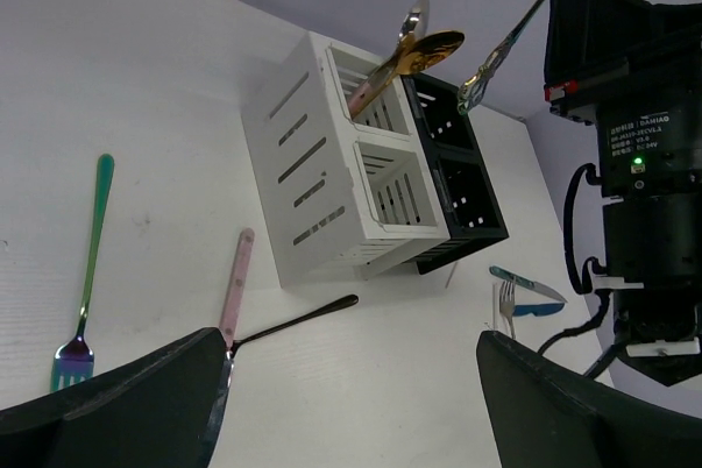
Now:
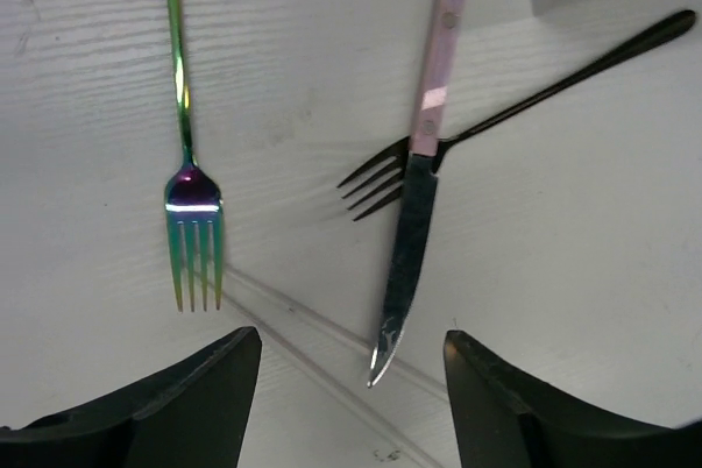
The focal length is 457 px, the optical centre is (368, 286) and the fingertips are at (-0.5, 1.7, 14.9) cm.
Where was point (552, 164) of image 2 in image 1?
[299, 361]
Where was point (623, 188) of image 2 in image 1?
[341, 378]
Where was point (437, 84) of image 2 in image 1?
[233, 310]
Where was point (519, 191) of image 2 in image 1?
[282, 375]
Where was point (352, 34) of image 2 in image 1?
[186, 283]
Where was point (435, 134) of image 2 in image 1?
[232, 336]
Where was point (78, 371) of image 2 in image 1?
out of view
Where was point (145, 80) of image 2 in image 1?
[61, 289]
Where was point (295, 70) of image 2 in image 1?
[152, 296]
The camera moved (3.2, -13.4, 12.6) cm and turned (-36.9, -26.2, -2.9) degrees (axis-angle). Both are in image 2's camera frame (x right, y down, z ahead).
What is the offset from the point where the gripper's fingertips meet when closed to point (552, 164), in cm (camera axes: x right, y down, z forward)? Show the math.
Same point in image 1: (299, 361)
Lens distortion: small
Without the rotation = (299, 361) rotated by (36.9, 26.2, 2.9) degrees = (531, 39)
Disparity in y = 39 − 164 = -125 px
Pixels from centre = 39 − 286 = -247 px
Depth = (focal length × move down − pixels from centre × move ahead) / disparity = (457 × (-13.4) − (-247) × 12.6) / (-125) = (-6123.8 − (-3112.2)) / (-125) = -3011.6 / (-125) = 24.1 cm
Right of the camera = (x − centre x) × depth / focal length = (552 − 368) × 24.1 / 457 = 9.7 cm
Down from the camera = (y − centre y) × depth / focal length = (164 − 286) × 24.1 / 457 = -6.4 cm
From the fingertips = (right, down, depth) − fingertips = (9.7, -6.4, 24.1) − (-0.5, 1.7, 14.9) = (10.2, -8.1, 9.2) cm
Would the fingertips close on that exact spot? no
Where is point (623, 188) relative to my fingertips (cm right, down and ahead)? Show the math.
Same point in image 1: (341, 378)
Lens distortion: small
Without the rotation = (341, 378) rotated by (36.9, 26.2, 2.9) degrees = (580, 61)
Disparity in y = 61 − 188 = -127 px
Pixels from centre = 61 − 286 = -225 px
Depth = (focal length × move down − pixels from centre × move ahead) / disparity = (457 × (-13.4) − (-225) × 12.6) / (-127) = (-6123.8 − (-2835)) / (-127) = -3288.8 / (-127) = 25.9 cm
Right of the camera ≈ 14.7 cm
Down from the camera ≈ -5.6 cm
From the fingertips = (right, down, depth) − fingertips = (14.7, -5.6, 25.9) − (-0.5, 1.7, 14.9) = (15.2, -7.3, 11.0) cm
Would the fingertips close on that exact spot? no
